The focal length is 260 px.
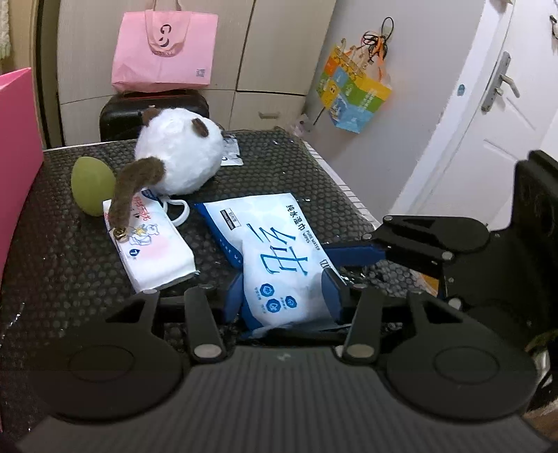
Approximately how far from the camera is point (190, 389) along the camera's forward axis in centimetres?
4.6

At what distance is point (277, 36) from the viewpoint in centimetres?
82.9

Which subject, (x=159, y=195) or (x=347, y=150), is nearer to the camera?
(x=159, y=195)

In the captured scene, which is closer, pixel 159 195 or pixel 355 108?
pixel 159 195

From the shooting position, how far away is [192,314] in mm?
78

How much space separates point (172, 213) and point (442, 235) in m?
0.199

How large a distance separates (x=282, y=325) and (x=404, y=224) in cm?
11.2

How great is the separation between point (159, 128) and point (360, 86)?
0.662m

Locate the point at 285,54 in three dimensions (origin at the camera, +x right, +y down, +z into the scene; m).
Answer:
(0.010, -0.645, 0.899)

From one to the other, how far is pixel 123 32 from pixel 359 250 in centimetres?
84.4

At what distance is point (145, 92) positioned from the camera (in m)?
0.671

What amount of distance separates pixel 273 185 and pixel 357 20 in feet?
2.981

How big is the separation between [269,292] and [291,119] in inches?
44.10

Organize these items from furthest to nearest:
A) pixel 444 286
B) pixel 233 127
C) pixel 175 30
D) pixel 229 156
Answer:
1. pixel 233 127
2. pixel 175 30
3. pixel 229 156
4. pixel 444 286

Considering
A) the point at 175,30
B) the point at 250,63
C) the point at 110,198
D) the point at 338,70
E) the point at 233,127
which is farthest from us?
the point at 233,127

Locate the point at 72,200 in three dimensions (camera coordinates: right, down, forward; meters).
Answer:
(-0.187, -0.013, 0.177)

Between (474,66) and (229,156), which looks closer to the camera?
(229,156)

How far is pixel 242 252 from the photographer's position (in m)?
0.162

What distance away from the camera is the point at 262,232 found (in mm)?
173

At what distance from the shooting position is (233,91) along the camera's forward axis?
928 mm

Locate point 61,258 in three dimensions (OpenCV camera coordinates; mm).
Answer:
(-161, 31, 137)

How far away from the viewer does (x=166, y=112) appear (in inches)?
7.03

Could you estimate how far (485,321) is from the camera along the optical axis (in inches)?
3.63
